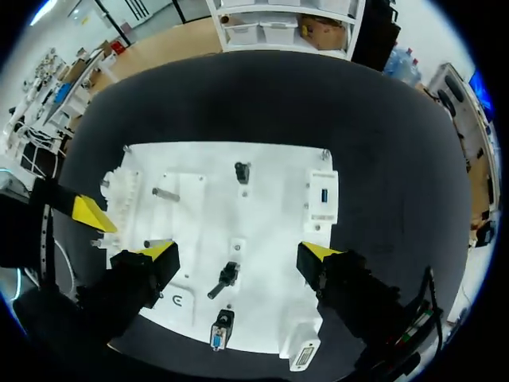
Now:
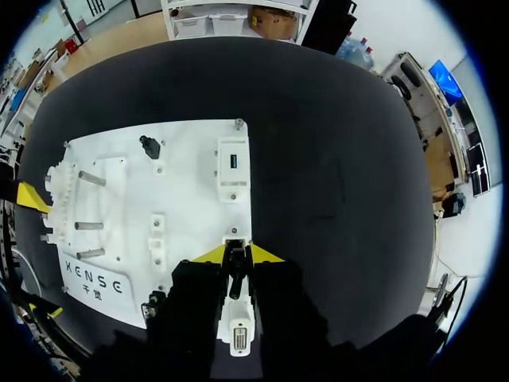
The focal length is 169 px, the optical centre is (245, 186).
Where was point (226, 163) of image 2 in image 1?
[317, 197]
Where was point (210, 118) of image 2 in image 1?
[294, 144]
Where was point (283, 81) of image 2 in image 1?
[357, 109]
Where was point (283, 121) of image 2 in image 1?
[360, 153]
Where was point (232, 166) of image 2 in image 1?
[323, 200]
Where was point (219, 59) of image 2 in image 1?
[293, 78]
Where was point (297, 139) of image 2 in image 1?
[371, 173]
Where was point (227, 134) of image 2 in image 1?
[314, 165]
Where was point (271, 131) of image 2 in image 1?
[350, 163]
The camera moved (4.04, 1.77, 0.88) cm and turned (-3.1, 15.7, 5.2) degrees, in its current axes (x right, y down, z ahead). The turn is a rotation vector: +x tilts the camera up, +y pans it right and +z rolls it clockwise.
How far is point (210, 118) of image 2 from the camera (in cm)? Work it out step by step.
Match in image 1: (294, 144)
Lens distortion: too large to triangulate
Depth by eye ≈ 18.2 cm
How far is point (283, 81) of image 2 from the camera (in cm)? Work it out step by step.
Match in image 1: (357, 109)
Lens distortion: too large to triangulate
Depth by eye ≈ 20.4 cm
